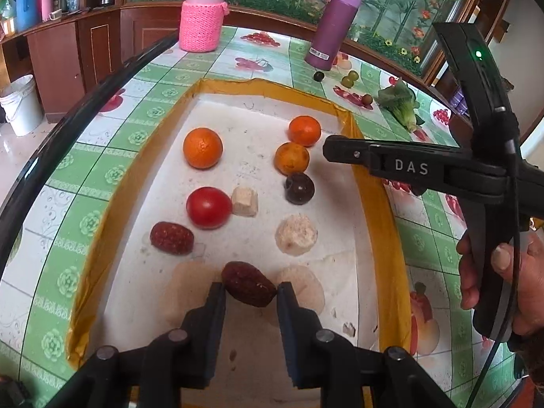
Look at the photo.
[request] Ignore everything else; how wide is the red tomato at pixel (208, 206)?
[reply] For the red tomato at pixel (208, 206), the width is 0.031 meters.
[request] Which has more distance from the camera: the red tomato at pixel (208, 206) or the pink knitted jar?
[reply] Looking at the pink knitted jar and the red tomato at pixel (208, 206), the one further back is the pink knitted jar.
